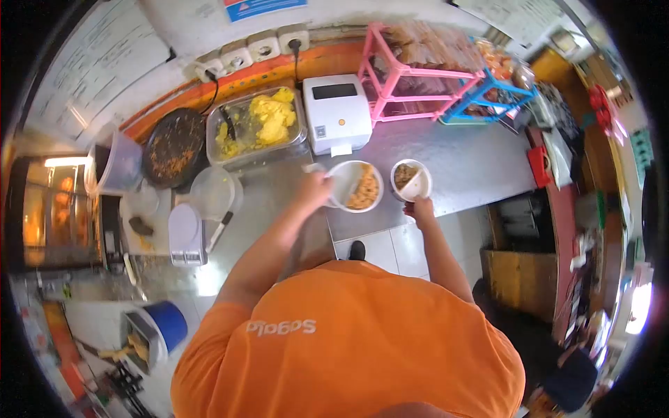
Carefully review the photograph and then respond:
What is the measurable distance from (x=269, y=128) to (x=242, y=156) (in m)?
0.11

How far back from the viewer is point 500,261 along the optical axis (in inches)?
47.21

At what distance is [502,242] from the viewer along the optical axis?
144.9 centimetres

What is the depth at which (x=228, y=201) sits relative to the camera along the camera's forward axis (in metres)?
0.58

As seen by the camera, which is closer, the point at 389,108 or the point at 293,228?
the point at 293,228

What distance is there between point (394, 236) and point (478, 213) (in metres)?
0.74

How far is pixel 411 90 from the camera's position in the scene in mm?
535

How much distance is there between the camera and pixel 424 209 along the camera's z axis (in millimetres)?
529

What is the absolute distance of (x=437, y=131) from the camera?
730 millimetres

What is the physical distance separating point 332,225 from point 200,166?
45.8 cm

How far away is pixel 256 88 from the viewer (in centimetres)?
68.6

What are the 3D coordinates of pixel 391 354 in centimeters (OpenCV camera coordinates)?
(5.8, 13.7, 17.2)

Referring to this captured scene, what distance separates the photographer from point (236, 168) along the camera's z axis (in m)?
0.58

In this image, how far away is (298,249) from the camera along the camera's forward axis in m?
0.72

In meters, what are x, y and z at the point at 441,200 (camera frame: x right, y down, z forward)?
(0.391, -0.050, 0.701)

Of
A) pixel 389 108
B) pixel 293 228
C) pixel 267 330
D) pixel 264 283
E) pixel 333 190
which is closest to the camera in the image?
pixel 267 330

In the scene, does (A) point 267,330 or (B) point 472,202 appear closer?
(A) point 267,330

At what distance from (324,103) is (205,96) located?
44.5 cm

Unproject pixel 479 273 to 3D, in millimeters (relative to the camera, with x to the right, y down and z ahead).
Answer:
(1250, 502, 1461)

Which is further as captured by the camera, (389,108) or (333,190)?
(389,108)

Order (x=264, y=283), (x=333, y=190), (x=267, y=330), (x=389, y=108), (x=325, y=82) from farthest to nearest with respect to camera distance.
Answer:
(x=389, y=108) → (x=325, y=82) → (x=333, y=190) → (x=264, y=283) → (x=267, y=330)

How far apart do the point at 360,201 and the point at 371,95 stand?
0.49 m

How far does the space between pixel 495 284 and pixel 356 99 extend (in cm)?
164.1
